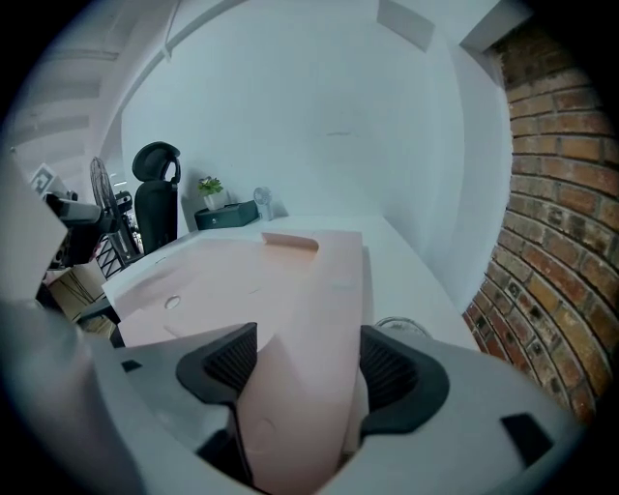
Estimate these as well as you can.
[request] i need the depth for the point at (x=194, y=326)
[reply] 11.6 centimetres.
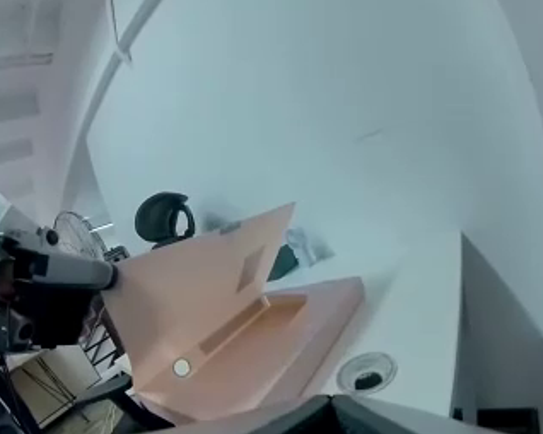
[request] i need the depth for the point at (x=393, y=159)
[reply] 60.6 centimetres.
